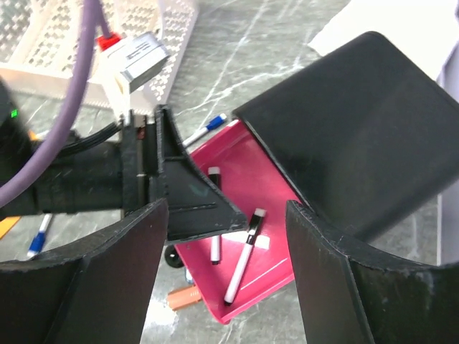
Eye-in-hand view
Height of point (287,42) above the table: 0.0 in
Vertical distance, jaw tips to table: 11.8 in
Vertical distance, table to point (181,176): 9.7 in
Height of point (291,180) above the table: 7.2 in
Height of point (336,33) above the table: 0.8 in
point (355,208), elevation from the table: 7.3 in
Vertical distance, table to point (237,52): 0.0 in
